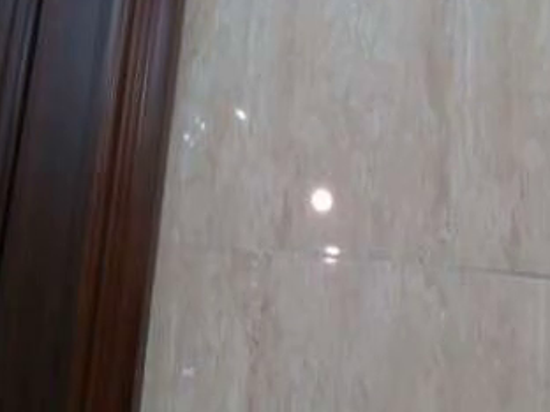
**How far apart, point to point, are the spot at pixel (2, 48) and the spot at pixel (300, 157), in centimeters?**
36.1

**In this picture, how far from the camera is the spot at pixel (245, 34), in centimeters?**
55.0

**What distance is there between the spot at pixel (245, 34) and the spot at pixel (111, 398), in centimeters?**
26.4

**How much distance separates the camera from the spot at pixel (300, 157), in centimeters?**
51.8

**Give me the range from the camera to the spot at pixel (214, 321). Answer in centimeters.**
49.3

